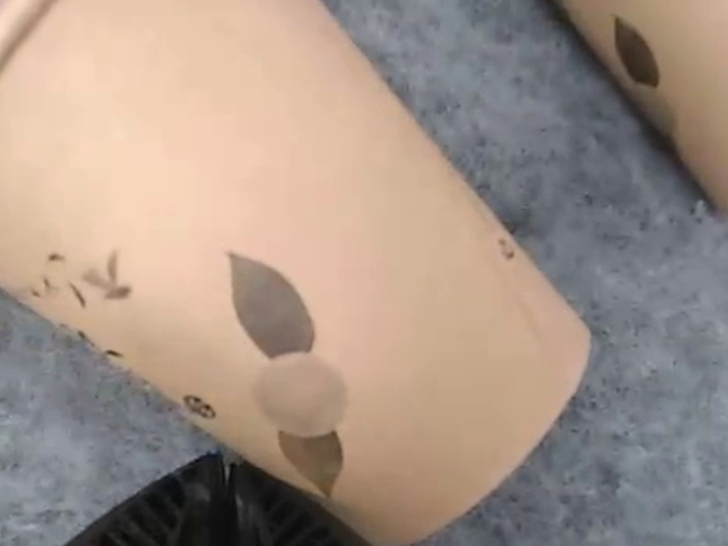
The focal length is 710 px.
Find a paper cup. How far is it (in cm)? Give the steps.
Pixel: (245, 242)
Endpoints: (19, 43), (552, 421)
Size in pixels = √((552 − 19)² + (421 − 43)²) = 653 px
Actual size ≈ 9.4 cm
Depth = focal length × actual size / size in pixels = 710 × 9.4 / 653 = 10.2 cm
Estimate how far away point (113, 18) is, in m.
0.088
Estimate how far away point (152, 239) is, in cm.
9.6
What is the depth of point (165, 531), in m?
0.110
